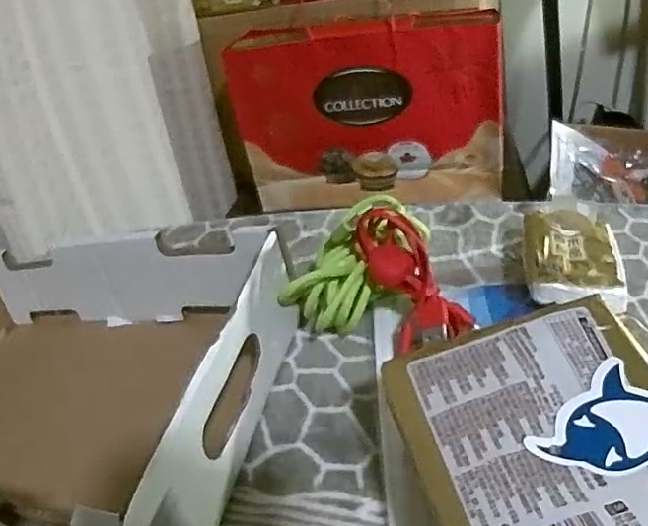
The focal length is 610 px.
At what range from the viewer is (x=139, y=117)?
2.094 ft

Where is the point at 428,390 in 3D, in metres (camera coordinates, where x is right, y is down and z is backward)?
(0.038, 0.047, -0.218)

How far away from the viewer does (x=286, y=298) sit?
31.9cm

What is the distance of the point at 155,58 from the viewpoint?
2.469ft

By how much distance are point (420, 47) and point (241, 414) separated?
1.679ft

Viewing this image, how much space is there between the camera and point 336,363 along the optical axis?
31.9 cm

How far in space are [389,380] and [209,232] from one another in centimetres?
26.4

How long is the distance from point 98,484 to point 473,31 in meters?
0.574

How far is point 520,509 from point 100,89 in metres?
0.576

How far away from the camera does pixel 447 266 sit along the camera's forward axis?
36.7 cm

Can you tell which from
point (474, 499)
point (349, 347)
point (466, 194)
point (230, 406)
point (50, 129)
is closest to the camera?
point (474, 499)

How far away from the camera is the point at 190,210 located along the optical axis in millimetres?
811

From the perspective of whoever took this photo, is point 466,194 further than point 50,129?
Yes

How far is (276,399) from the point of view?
308 millimetres

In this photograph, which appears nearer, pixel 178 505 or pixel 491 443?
pixel 491 443

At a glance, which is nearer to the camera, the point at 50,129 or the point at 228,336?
the point at 228,336

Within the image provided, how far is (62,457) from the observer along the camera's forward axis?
308mm

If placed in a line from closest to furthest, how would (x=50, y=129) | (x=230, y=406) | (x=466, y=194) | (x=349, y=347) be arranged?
(x=230, y=406) < (x=349, y=347) < (x=50, y=129) < (x=466, y=194)

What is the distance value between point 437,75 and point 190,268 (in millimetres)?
438

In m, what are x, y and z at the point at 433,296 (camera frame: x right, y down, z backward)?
(0.055, 0.017, -0.302)

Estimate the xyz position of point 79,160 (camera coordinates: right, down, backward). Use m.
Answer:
(-0.249, -0.108, -0.571)

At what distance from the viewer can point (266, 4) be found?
0.768 m

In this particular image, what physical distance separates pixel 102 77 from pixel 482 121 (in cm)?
43.3
